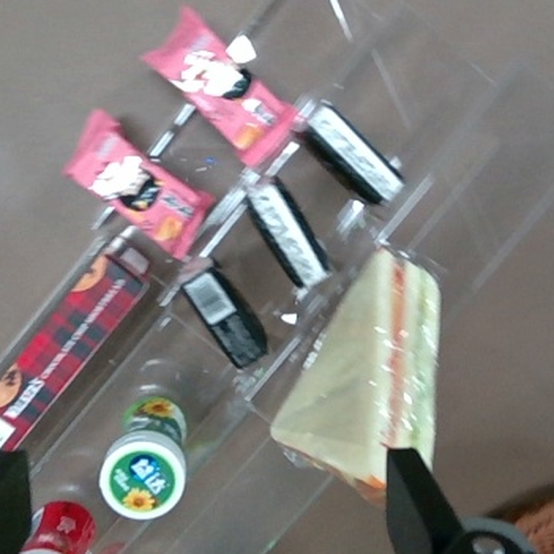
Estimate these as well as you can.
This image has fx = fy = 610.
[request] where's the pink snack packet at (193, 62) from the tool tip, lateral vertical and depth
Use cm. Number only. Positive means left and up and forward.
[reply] +3.6, +15.2, +32.8
